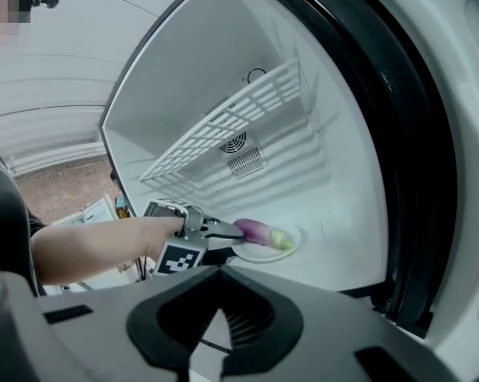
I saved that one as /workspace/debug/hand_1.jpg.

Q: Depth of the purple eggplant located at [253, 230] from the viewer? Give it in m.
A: 0.275
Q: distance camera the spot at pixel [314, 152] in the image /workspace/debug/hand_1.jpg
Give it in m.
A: 0.293
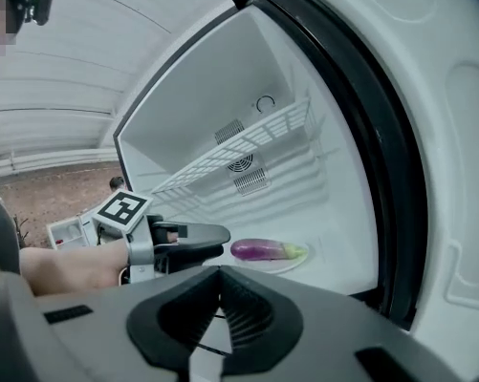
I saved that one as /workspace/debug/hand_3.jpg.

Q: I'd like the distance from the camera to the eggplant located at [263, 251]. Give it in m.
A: 0.288
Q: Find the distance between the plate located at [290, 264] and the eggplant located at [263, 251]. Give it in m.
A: 0.062
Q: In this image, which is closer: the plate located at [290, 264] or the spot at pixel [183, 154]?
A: plate located at [290, 264]
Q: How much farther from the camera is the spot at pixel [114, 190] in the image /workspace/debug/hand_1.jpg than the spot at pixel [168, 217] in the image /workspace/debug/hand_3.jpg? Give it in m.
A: 1.800
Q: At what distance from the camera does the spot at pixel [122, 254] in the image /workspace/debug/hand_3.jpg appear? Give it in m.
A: 0.125
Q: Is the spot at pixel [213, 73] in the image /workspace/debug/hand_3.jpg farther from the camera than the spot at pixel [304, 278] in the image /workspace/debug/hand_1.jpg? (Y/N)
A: Y.
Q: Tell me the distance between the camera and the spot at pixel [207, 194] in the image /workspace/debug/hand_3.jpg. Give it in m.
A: 0.451
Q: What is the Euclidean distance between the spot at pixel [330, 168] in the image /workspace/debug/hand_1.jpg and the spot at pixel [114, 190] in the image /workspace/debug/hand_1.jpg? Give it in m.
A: 3.127
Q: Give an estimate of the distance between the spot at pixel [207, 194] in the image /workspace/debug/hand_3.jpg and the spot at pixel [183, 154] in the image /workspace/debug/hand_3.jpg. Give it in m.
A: 0.151
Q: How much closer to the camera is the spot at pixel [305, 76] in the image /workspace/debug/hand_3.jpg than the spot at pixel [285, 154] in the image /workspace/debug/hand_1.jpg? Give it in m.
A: 0.179
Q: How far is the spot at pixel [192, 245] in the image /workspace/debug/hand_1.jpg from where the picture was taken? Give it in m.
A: 0.188
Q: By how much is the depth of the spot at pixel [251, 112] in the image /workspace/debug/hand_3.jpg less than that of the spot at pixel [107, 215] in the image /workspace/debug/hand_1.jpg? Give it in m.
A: 0.913
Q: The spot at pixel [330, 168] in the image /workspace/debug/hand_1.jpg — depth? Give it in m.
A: 0.270
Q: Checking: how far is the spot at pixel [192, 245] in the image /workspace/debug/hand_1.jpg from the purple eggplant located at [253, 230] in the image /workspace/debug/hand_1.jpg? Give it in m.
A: 0.127
